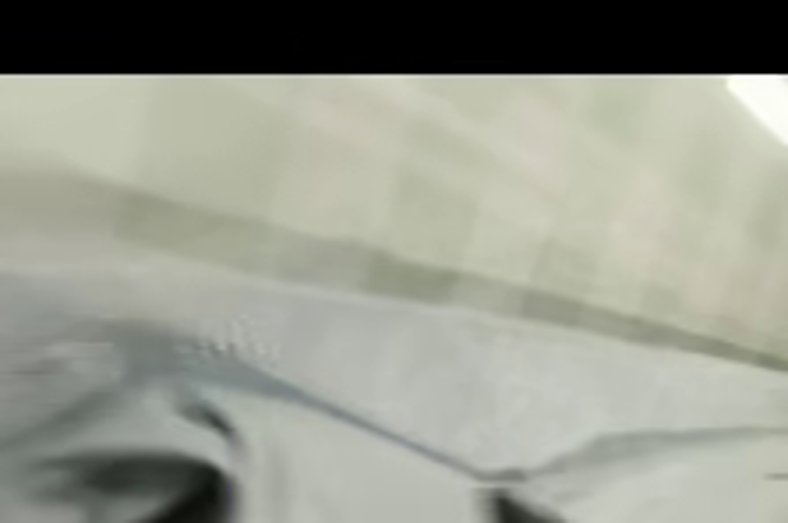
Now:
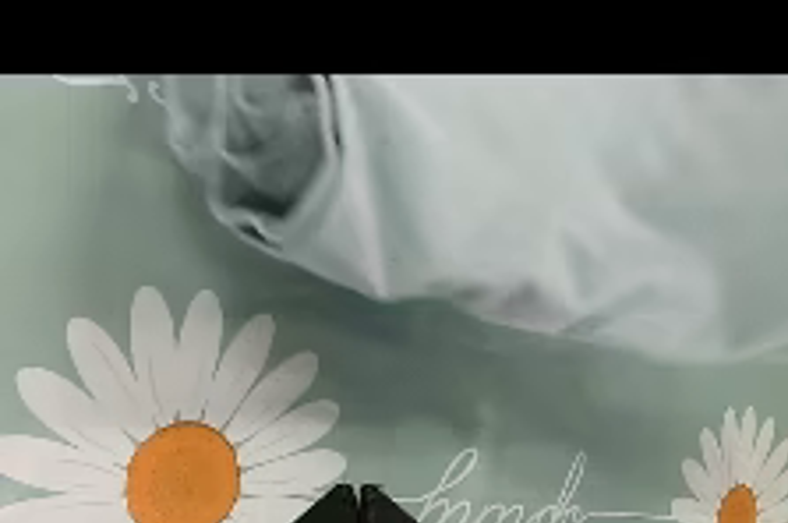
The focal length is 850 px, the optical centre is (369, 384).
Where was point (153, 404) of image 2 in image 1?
out of view
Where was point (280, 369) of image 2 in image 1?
out of view
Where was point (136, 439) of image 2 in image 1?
out of view
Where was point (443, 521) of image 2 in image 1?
out of view
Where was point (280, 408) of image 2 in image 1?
out of view
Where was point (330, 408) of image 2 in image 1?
out of view
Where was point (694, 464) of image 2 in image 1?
out of view
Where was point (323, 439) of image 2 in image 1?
out of view
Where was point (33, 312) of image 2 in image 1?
out of view
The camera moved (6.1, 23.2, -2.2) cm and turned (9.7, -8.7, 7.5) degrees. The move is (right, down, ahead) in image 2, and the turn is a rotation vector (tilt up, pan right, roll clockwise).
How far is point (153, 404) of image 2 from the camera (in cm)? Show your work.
Same point in image 1: out of view, so can't triangulate
Depth by eye ≈ 25.4 cm
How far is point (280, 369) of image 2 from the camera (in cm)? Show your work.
Same point in image 1: out of view, so can't triangulate
Depth by eye ≈ 27.9 cm
